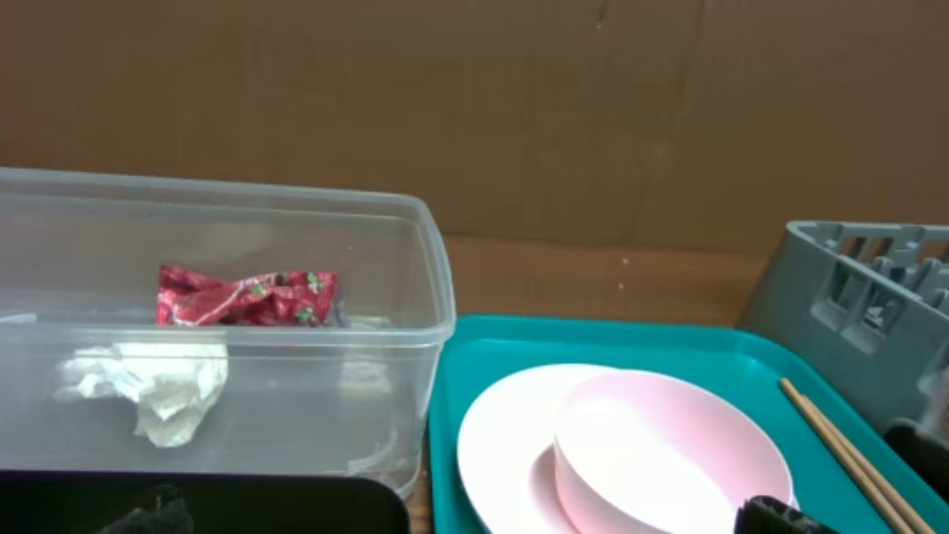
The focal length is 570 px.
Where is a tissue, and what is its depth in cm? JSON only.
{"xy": [169, 376], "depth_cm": 24.4}
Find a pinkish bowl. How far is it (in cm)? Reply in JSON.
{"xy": [665, 457], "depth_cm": 34.2}
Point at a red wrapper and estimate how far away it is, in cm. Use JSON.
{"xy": [275, 299], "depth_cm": 37.3}
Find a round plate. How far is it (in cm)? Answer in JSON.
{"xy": [505, 445], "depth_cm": 32.8}
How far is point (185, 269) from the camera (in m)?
0.401
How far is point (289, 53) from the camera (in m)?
0.516
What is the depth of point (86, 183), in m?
0.364
